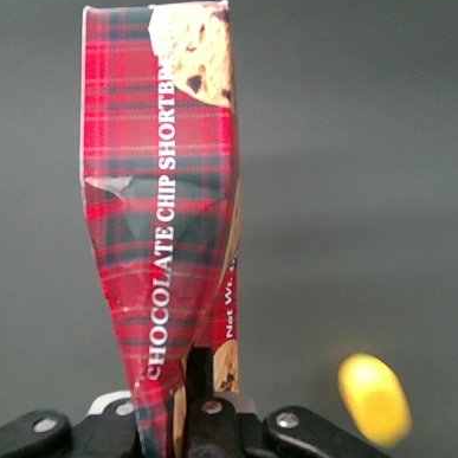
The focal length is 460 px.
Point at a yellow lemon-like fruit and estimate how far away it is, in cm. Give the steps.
Position in the image: (374, 400)
Edge pixels: (348, 412), (401, 386)
Size in pixels = sqrt((401 - 348)^2 + (412 - 386)^2) = 59 px
Real size: about 5.5 cm
Distance from the camera = focal length * real size / size in pixels = 460 * 5.5 / 59 = 42.9 cm
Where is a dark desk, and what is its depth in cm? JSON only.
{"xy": [443, 105], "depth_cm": 41.1}
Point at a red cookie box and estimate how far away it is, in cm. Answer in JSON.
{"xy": [165, 225], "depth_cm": 10.3}
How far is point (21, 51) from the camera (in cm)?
40.5
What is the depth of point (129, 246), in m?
0.103
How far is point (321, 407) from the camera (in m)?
0.446
